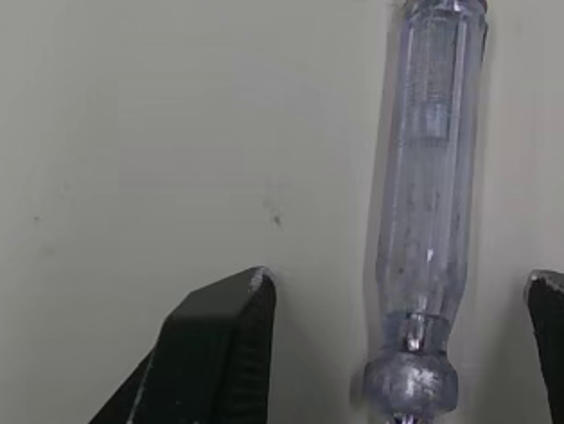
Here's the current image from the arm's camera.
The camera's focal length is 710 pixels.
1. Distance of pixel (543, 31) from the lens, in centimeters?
11.7
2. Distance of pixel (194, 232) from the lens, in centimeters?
10.9
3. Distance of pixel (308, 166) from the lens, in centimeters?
11.2
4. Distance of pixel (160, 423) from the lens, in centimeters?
6.5
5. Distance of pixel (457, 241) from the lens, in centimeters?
10.1
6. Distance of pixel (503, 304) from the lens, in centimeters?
10.1
